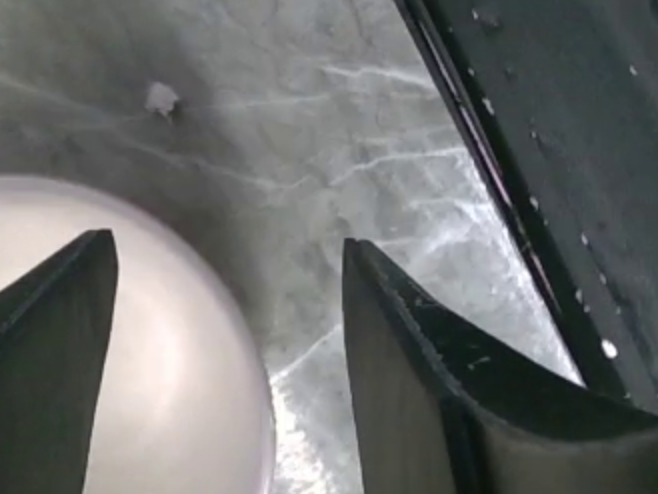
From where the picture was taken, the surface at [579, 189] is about 23.2 cm away.
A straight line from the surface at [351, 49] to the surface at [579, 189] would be 7.7 cm long.
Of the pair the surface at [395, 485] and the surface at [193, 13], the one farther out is the surface at [193, 13].
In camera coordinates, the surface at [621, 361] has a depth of 24.3 cm.
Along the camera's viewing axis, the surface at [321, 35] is 22.2 cm out.
